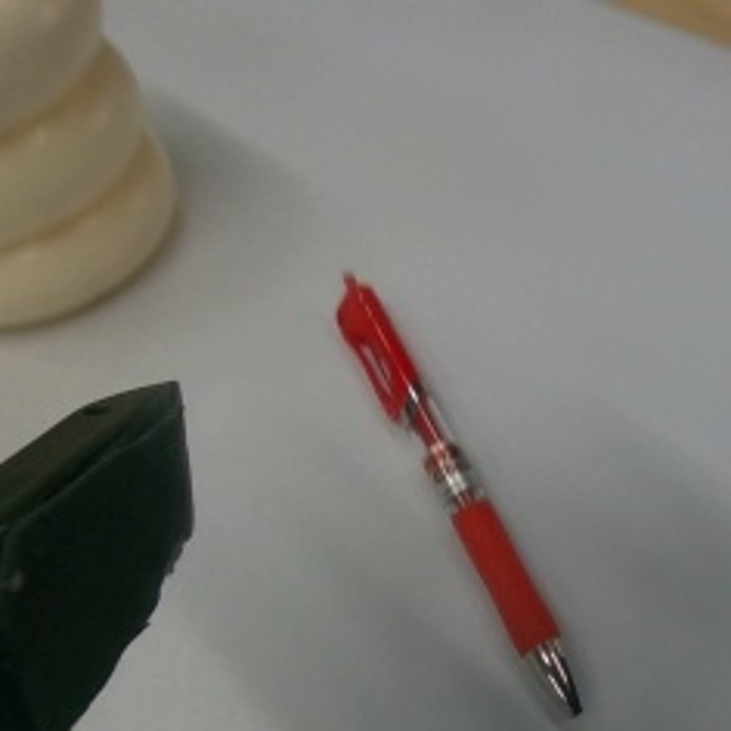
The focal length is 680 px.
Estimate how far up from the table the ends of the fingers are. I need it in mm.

78 millimeters

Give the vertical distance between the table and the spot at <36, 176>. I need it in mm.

55 millimeters

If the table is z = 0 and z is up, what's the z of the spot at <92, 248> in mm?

26 millimeters

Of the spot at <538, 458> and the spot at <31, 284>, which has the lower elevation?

The spot at <538, 458>

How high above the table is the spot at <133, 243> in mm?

18 millimeters

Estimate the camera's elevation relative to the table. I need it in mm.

173 millimeters

